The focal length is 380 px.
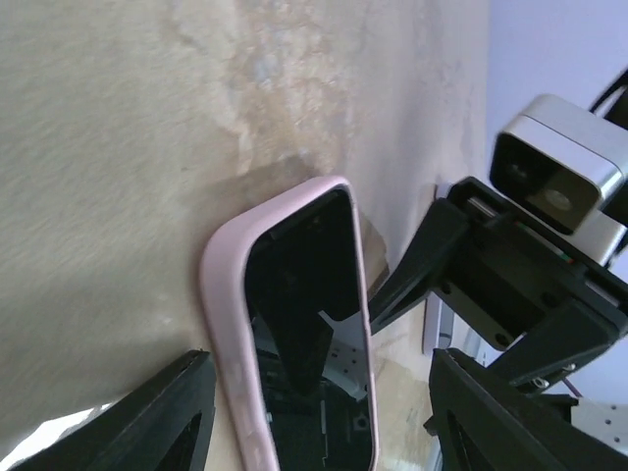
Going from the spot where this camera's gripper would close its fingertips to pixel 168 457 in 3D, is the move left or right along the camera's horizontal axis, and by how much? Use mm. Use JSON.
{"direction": "left", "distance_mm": 32}

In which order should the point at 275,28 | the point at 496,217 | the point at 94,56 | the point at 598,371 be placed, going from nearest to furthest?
the point at 94,56
the point at 275,28
the point at 496,217
the point at 598,371

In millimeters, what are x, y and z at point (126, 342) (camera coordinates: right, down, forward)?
(-40, 22, 80)

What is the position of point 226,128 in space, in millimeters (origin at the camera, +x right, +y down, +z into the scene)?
(-24, -29, 102)

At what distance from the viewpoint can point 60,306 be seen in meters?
0.068

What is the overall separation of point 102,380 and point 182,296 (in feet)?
0.079

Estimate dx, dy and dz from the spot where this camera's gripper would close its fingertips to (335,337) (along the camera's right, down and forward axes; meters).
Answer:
(0.006, 0.003, 0.047)

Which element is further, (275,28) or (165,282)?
(275,28)

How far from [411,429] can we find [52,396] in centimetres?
29.6

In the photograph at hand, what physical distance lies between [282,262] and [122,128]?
2.07 inches

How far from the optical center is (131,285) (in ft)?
0.264

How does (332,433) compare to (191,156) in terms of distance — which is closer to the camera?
(191,156)

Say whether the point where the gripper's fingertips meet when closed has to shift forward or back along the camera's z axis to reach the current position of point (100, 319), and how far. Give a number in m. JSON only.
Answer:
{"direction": "back", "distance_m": 0.021}

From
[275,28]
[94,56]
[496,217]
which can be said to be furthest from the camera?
[496,217]

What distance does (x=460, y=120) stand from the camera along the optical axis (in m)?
0.415

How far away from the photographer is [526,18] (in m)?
0.615

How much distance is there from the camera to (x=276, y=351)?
10.9cm

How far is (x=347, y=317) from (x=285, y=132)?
0.242ft

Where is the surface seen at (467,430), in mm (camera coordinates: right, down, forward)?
(30, 38, 74)

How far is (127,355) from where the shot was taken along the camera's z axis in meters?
0.080

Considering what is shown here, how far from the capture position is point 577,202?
0.447 feet

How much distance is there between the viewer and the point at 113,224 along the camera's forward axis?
76mm

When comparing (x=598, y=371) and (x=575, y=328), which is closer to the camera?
(x=575, y=328)

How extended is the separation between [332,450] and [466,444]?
82mm

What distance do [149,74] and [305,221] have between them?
0.190 feet

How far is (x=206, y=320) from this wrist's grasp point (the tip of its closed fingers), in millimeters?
32

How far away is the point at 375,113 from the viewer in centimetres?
19.5
